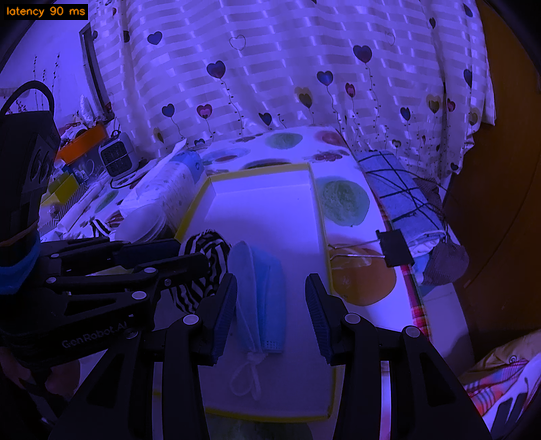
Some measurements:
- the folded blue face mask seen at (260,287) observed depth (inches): 6.0
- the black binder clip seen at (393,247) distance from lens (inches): 7.4
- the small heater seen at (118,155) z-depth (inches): 18.6
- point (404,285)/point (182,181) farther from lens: point (182,181)
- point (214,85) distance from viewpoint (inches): 21.0
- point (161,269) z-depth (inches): 4.5
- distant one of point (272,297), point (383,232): point (383,232)
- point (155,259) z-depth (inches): 5.9
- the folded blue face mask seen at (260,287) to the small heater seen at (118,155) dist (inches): 23.7
